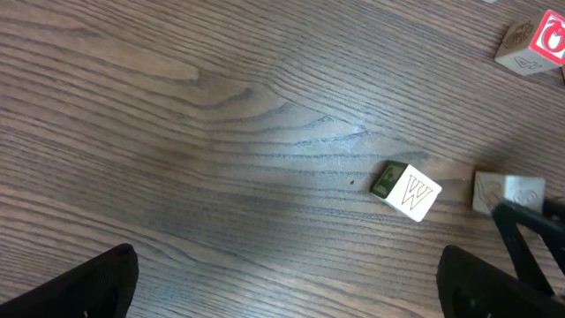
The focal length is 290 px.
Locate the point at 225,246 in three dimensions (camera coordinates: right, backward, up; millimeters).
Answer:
(-44, -216, -66)

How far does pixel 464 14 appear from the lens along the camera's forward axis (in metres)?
0.223

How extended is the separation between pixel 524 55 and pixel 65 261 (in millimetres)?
363

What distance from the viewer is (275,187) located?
217 mm

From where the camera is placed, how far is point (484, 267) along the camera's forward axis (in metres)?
0.076

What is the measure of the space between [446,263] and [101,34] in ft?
0.795

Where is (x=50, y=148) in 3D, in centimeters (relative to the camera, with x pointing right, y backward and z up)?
(-16.5, -20.0, 0.8)

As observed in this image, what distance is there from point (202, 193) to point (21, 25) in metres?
0.168

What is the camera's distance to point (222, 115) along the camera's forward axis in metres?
0.210

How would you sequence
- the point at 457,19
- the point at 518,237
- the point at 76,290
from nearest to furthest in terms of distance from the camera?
1. the point at 76,290
2. the point at 518,237
3. the point at 457,19

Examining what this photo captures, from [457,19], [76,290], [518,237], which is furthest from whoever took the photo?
[457,19]

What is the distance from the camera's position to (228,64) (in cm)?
20.9

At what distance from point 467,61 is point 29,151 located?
333 millimetres

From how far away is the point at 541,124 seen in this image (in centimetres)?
23.4

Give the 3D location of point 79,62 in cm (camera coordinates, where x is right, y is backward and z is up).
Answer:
(-14.3, -19.9, 6.8)

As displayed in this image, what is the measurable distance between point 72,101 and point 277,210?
0.544ft

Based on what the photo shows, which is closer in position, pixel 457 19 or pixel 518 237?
pixel 518 237

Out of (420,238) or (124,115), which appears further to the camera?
(420,238)

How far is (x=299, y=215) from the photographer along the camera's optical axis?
220mm

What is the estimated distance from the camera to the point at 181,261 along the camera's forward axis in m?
0.214

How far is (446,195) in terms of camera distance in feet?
0.757

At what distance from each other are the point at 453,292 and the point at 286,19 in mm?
196

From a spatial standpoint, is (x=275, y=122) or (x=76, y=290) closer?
(x=76, y=290)
